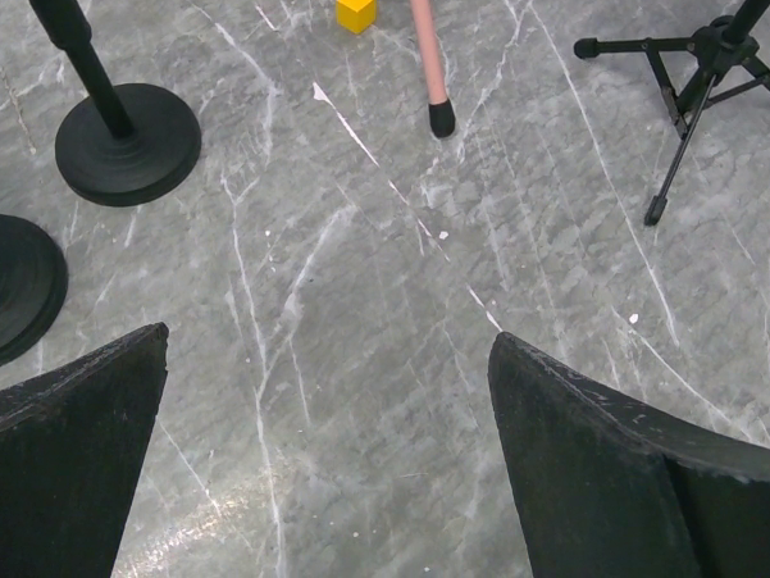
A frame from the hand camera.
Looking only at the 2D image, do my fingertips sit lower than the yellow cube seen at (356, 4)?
Yes.
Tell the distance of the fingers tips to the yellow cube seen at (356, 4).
It's 40.5 cm.
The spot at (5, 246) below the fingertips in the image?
No.
